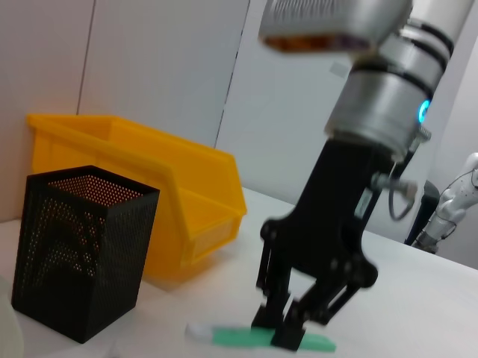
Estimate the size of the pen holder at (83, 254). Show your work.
Physical size ≈ 13.7 cm
Edge pixels: (62, 334), (97, 167)
Size in the image = √((97 − 62)² + (334 − 167)²) = 171 px
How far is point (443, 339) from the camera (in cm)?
48.9
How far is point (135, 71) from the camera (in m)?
0.628
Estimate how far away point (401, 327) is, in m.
0.495
